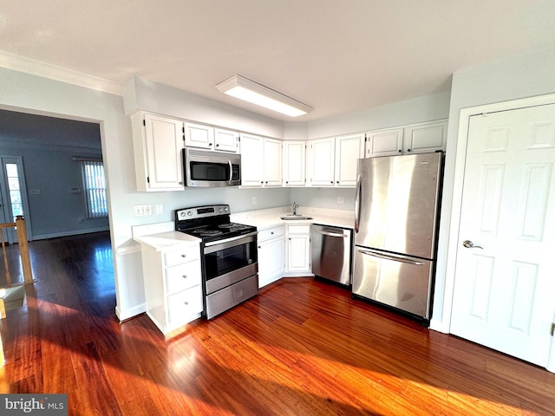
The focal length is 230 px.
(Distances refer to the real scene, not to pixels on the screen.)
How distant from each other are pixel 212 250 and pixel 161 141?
1.26m

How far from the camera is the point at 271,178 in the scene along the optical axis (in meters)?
3.57

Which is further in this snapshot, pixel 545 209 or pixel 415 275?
pixel 415 275

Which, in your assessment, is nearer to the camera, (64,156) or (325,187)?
(325,187)

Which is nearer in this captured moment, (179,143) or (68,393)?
(68,393)

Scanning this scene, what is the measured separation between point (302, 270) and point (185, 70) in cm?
297

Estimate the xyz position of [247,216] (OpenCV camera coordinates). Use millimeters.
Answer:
(-478, 132, 3641)

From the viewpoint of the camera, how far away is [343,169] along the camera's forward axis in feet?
11.0

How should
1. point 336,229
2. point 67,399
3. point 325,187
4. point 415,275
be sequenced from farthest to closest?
point 325,187, point 336,229, point 415,275, point 67,399

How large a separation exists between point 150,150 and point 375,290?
117 inches

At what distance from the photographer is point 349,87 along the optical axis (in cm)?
242

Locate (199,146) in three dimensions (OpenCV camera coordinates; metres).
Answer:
(-0.91, -0.73, 2.68)

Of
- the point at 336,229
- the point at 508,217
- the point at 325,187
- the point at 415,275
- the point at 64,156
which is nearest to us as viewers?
the point at 508,217

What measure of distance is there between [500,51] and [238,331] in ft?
10.8

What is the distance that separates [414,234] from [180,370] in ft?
8.29

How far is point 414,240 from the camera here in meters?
2.41

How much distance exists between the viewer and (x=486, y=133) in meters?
1.97

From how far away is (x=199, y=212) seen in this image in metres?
2.98

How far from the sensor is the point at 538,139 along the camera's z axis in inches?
69.9

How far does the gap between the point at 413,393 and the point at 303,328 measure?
103 centimetres

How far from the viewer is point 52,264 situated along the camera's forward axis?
13.8ft

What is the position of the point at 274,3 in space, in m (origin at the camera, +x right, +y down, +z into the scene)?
(-0.02, -1.14, 1.27)

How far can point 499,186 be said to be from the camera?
1.95 m
